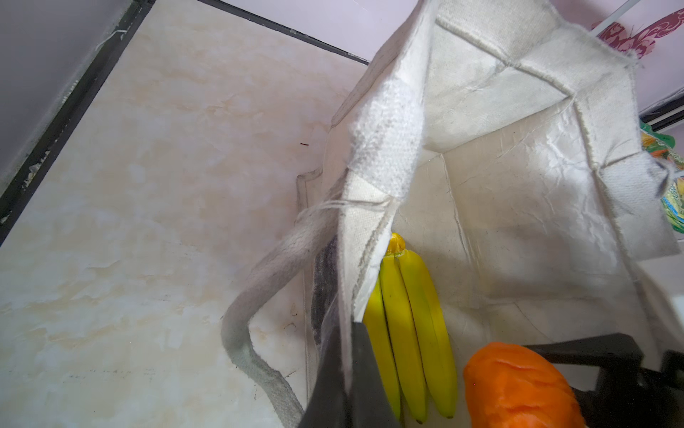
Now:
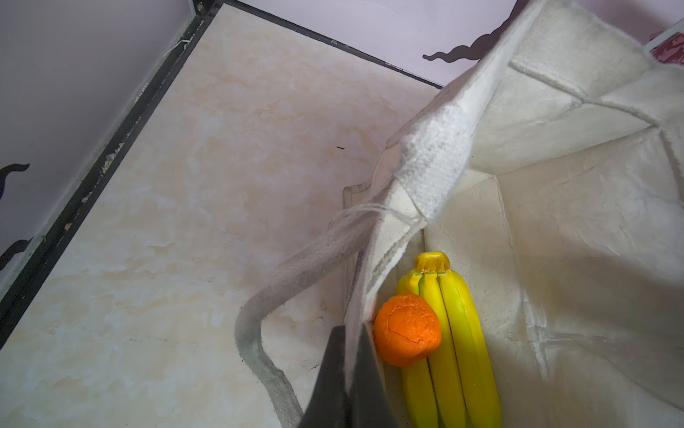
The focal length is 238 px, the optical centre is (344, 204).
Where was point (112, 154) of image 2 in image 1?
[37, 165]
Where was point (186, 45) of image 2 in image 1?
[123, 35]
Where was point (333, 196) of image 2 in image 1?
[299, 196]
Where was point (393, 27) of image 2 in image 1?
[353, 15]
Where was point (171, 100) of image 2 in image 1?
[107, 100]
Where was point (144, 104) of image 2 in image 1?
[73, 105]
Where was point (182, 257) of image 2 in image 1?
[130, 276]
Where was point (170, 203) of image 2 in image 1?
[112, 217]
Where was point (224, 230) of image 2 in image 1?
[178, 242]
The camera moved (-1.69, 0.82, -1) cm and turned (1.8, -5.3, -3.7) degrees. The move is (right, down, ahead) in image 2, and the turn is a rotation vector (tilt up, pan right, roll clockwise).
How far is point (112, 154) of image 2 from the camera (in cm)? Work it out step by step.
In image 1: (37, 165)
Lens distortion: small
With the camera's turn undone = (37, 165) rotated by (-1.8, 5.3, 3.7) degrees = (93, 159)
Disparity in x = 93 - 112 = -19 px
Pixels from centre = 93 - 344 = -251 px
Depth = (focal length * move right - pixels from centre * move ahead) / disparity = (238 * (-1.69) - (-251) * (-1)) / (-19) = (-402.22 - 251) / (-19) = -653.22 / (-19) = 34.4 cm
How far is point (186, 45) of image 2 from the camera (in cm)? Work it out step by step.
In image 1: (123, 35)
Lens distortion: small, but non-square pixels can throw off triangulation
Depth ~ 42.5 cm
